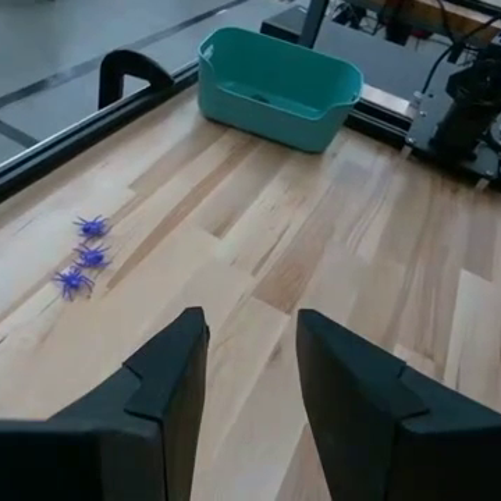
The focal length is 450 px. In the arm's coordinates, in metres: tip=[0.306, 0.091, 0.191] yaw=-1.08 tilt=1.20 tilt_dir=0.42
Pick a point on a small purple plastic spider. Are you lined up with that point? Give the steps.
Small purple plastic spider: at (71, 279)
Going straight down, the gripper lands: below the picture
Error right in the picture: about -0.096 m
Error up in the picture: about 0.188 m
Picture right, in the arm's axes = (cos(yaw), sin(yaw)) = (cos(-1.08), sin(-1.08)) = (0.471, -0.882)
Picture up, in the arm's axes = (-sin(yaw), cos(yaw)) = (0.882, 0.471)
Move = error right * picture right + error up * picture up = -0.096 * (0.471, -0.882) + 0.188 * (0.882, 0.471) = (0.121, 0.173) m
New position = tip + move = (0.306, 0.091) + (0.121, 0.173) = (0.427, 0.264) m
Distance to move = sqrt(0.121^2 + 0.173^2) = 0.211 m
Lined up (within 0.02 m)? 0.211 >= 0.02, so no
